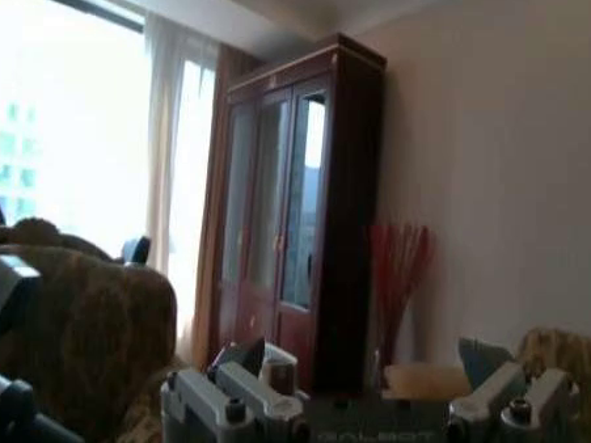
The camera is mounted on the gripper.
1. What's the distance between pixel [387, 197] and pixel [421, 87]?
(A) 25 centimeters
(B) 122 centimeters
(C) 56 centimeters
(C)
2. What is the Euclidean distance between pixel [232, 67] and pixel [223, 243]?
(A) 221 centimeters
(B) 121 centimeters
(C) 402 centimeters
(B)
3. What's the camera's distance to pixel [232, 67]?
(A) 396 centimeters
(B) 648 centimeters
(A)
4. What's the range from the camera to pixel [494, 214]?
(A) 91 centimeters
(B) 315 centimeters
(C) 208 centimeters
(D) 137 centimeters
(C)
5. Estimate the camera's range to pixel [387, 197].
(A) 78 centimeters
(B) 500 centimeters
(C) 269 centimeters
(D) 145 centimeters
(C)
